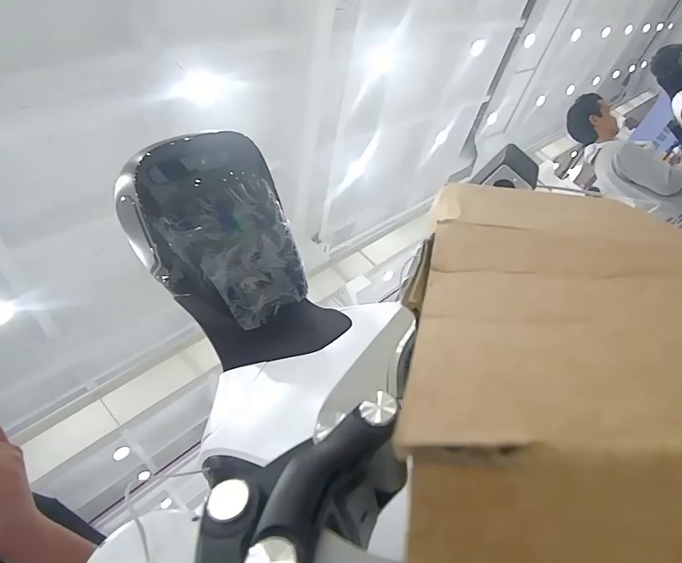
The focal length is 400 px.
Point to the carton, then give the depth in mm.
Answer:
[619, 419], 52 mm

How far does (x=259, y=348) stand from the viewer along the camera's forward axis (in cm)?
47.6

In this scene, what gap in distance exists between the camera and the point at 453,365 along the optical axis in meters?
0.067

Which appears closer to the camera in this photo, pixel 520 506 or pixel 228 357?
pixel 520 506

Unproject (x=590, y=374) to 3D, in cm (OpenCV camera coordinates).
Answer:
(4.2, 1.5, 6.0)

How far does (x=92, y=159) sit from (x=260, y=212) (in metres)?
3.768

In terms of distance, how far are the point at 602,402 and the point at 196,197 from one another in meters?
0.450

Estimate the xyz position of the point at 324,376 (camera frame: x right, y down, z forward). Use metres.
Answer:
(-0.012, 0.096, 0.413)

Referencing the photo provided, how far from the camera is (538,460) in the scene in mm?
50

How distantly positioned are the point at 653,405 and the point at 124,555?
0.405m

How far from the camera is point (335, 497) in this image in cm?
7.4

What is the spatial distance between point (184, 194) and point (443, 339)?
424 mm

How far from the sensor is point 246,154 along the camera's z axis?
48.7 cm

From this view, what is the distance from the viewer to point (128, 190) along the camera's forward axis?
44.8 centimetres

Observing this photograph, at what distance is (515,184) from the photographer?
0.946 ft

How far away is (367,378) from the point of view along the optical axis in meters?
0.094

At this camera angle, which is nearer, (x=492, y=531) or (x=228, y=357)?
(x=492, y=531)

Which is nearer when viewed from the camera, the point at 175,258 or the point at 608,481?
the point at 608,481
